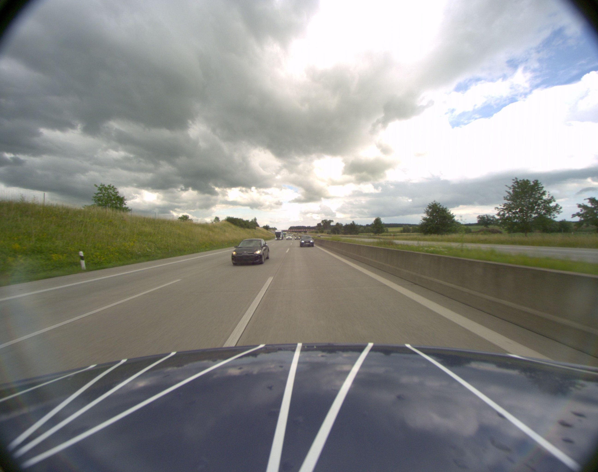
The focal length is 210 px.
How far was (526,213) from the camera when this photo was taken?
31.5 meters

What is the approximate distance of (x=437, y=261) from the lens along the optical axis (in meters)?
5.48

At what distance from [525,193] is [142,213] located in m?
57.7

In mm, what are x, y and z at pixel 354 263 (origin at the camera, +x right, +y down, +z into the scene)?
(3065, 1409, 11840)

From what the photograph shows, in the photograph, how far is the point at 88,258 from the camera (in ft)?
49.8

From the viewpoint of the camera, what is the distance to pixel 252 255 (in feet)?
37.1

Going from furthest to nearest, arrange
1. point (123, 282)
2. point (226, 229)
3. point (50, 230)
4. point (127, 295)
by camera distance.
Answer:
point (226, 229) → point (50, 230) → point (123, 282) → point (127, 295)

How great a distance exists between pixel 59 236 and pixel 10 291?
18341mm

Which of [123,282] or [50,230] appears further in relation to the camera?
[50,230]

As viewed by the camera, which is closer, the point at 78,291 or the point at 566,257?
the point at 78,291

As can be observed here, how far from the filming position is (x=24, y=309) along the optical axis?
5448 mm

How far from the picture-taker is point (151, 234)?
85.7 feet

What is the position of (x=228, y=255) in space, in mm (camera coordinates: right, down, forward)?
(-6589, 1604, 19273)

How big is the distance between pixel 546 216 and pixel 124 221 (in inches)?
2284

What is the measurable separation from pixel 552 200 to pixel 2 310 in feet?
165

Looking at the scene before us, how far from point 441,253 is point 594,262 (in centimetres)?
1024

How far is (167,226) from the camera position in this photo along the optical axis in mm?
34141

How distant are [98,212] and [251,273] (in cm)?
2664

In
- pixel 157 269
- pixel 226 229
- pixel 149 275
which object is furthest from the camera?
pixel 226 229

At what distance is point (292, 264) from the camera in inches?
476

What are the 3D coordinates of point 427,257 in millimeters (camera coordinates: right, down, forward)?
(3751, 561, 6180)

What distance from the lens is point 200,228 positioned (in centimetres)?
4405

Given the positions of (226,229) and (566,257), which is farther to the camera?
(226,229)
